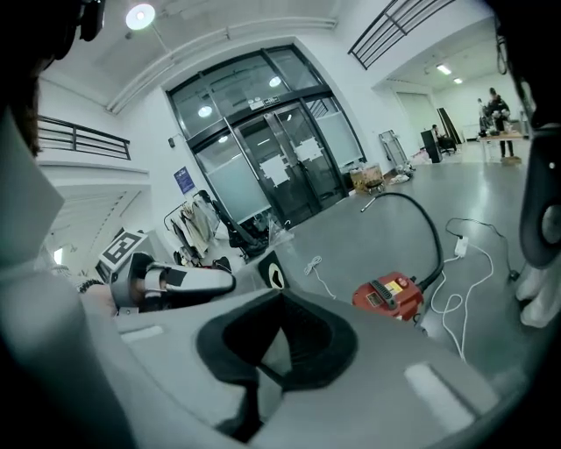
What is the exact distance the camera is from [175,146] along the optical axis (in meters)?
1.91

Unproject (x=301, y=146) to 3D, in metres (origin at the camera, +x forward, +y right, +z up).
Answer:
(2.584, 0.404, 1.667)

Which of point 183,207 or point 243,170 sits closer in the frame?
point 183,207

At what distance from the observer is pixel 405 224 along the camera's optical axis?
3.833 ft

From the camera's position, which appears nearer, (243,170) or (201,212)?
(201,212)

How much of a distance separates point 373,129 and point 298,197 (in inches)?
101.67

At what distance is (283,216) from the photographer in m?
2.85

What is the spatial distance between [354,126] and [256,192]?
2.86m

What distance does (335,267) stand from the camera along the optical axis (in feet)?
4.05

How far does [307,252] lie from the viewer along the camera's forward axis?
176.7 centimetres

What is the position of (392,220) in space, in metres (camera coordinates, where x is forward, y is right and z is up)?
(1.364, 1.347, 0.051)

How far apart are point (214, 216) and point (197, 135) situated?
70.16 inches

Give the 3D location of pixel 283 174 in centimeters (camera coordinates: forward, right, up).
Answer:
(264.4, 1.0, 105.0)

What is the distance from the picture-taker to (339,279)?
3.544ft

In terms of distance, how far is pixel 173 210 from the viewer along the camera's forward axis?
6.670 ft

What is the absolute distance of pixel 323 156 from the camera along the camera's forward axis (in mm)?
2704

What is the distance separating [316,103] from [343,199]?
245.1 centimetres

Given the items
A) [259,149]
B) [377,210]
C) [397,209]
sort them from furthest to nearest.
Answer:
[259,149] → [377,210] → [397,209]

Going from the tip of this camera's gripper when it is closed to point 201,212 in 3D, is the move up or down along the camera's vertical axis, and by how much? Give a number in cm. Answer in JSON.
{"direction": "up", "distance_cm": 23.8}

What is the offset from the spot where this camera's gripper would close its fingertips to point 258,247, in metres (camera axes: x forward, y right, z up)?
(2.306, -0.456, -0.377)

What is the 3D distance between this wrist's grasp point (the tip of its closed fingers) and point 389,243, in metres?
1.47

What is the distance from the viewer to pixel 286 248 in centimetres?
215.5

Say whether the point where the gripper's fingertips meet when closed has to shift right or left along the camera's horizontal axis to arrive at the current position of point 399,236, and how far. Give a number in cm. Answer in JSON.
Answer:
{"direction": "right", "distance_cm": 119.5}

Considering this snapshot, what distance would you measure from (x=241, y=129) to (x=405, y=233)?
3.22 metres

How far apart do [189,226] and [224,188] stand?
106.0 cm

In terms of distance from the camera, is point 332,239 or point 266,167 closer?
point 332,239

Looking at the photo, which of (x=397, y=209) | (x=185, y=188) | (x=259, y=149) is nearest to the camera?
(x=397, y=209)
